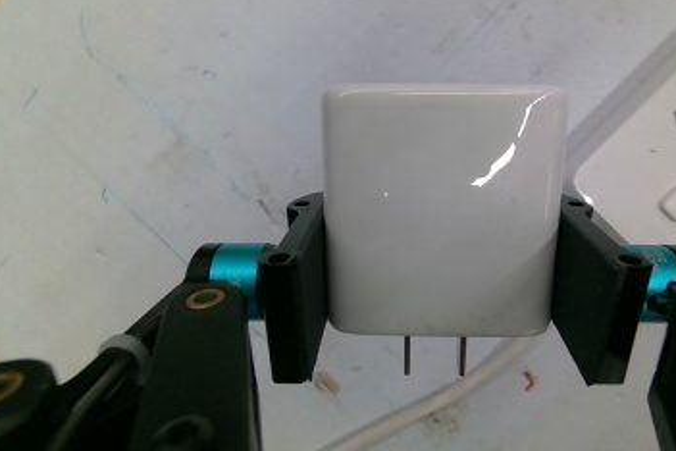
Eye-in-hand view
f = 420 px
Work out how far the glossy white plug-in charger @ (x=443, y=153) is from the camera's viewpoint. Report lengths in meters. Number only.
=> 0.084
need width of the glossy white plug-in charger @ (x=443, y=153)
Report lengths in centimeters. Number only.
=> 4.8
